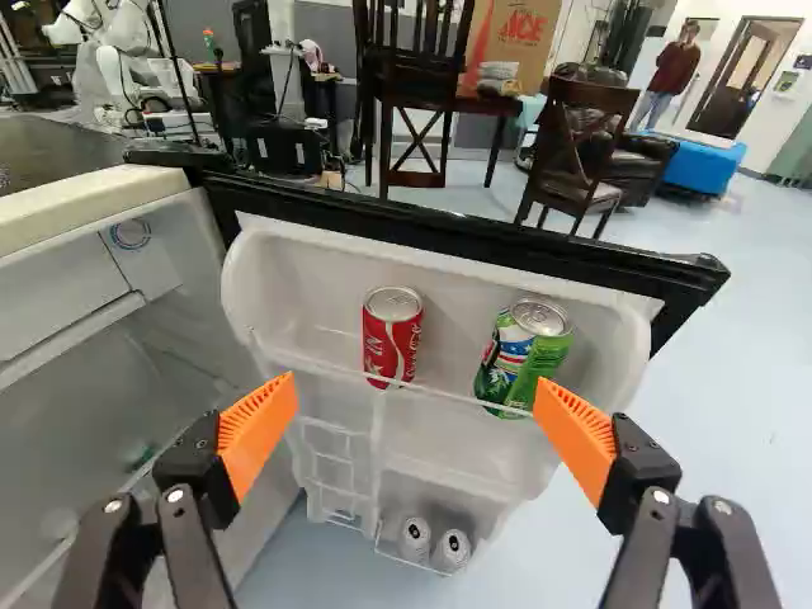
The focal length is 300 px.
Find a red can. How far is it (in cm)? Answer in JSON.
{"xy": [393, 310], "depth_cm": 27.3}
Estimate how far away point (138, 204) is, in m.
0.258
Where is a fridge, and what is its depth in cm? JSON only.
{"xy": [161, 310], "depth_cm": 47.4}
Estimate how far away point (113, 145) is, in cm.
30.8
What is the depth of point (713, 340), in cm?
147.7
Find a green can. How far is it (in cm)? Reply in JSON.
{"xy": [530, 339], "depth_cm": 24.3}
